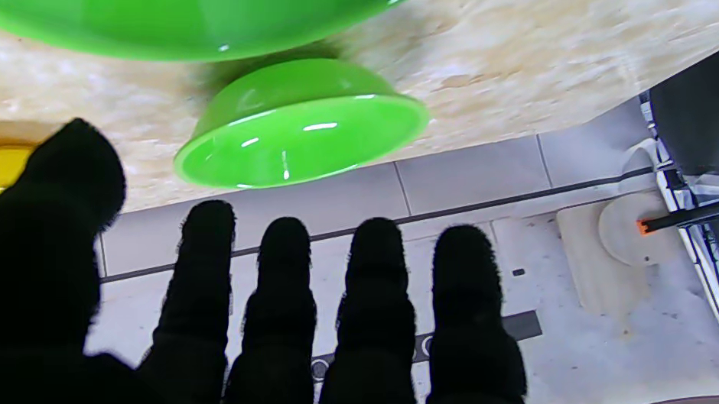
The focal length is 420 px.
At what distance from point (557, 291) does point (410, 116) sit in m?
0.520

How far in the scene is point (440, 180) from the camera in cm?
69.9

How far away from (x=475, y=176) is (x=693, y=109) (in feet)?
3.100

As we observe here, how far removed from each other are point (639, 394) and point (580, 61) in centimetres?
52.6

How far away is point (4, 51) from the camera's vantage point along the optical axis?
0.185 metres

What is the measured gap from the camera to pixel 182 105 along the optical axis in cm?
29.1

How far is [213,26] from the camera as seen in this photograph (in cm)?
14.9

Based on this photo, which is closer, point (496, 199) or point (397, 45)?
point (397, 45)

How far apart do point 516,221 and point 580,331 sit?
18.4cm

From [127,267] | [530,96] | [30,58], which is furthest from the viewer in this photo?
[127,267]

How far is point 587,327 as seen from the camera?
0.688m

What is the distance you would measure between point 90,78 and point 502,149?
0.628 meters

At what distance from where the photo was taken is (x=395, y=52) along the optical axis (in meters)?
0.297

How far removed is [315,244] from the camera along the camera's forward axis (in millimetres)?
640

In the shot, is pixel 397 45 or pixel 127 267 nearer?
pixel 397 45

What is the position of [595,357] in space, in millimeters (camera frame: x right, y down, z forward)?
(340, 229, 678)

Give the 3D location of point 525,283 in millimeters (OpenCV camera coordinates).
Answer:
(247, 125, 688)

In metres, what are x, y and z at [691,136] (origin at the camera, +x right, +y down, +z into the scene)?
(0.880, -0.177, 1.277)

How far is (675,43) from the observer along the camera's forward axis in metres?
0.417

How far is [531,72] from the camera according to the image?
0.399m

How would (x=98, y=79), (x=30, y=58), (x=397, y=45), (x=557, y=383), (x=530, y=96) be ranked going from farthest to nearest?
(x=557, y=383)
(x=530, y=96)
(x=397, y=45)
(x=98, y=79)
(x=30, y=58)

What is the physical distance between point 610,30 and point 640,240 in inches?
18.52
